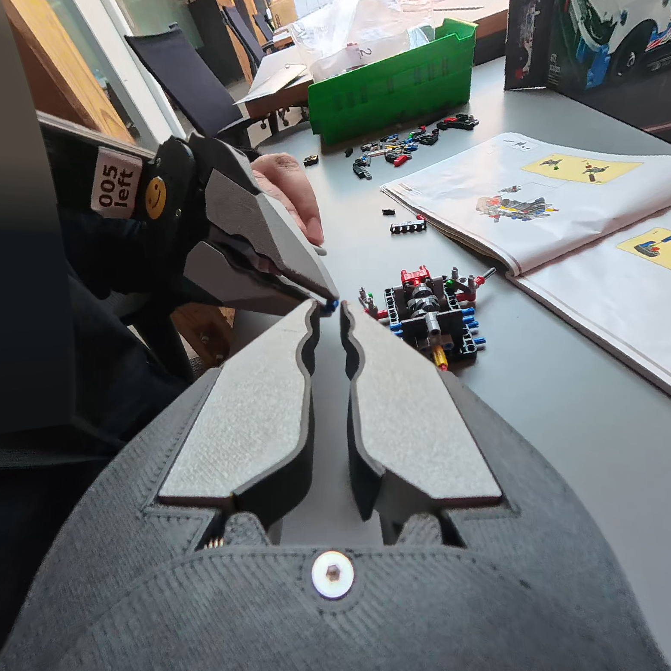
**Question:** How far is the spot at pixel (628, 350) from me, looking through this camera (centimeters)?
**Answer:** About 21 centimetres

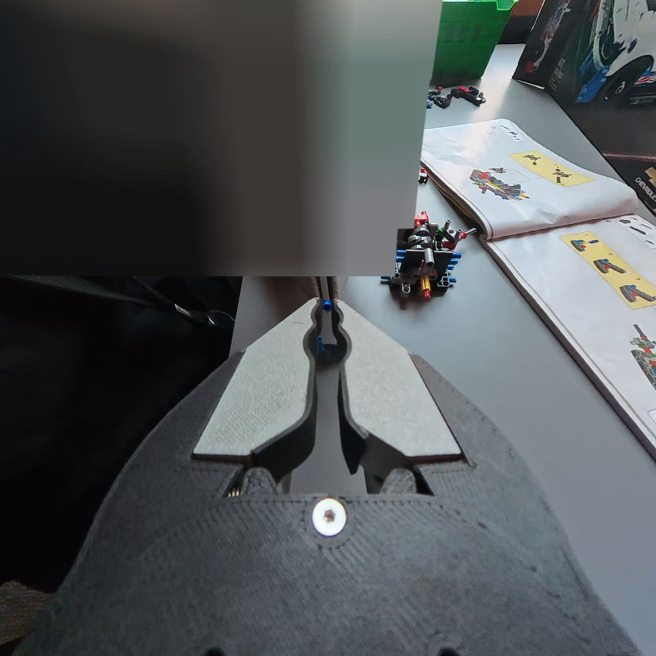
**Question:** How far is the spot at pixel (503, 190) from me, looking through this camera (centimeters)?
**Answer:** About 34 centimetres

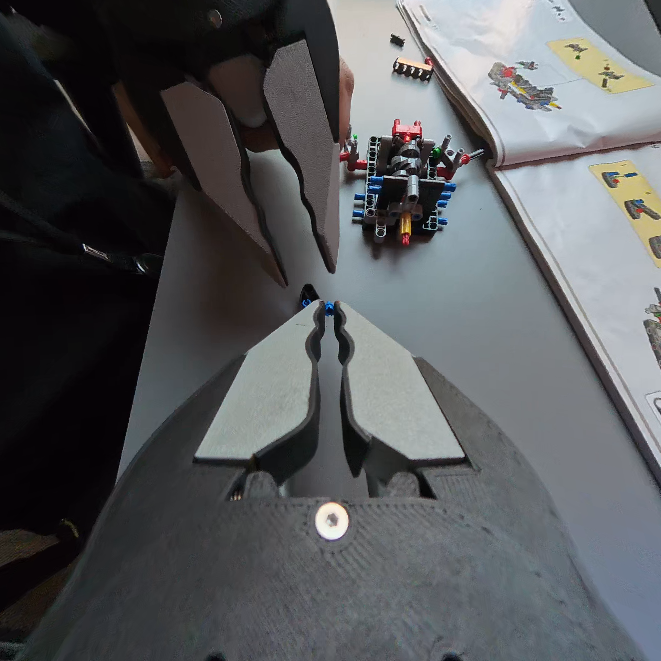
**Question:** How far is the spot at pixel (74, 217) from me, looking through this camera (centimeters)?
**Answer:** About 19 centimetres

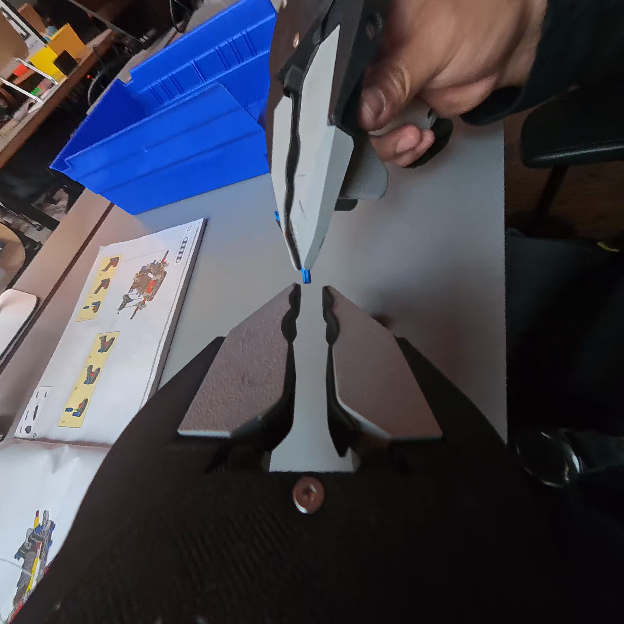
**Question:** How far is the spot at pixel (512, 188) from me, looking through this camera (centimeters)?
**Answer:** About 92 centimetres

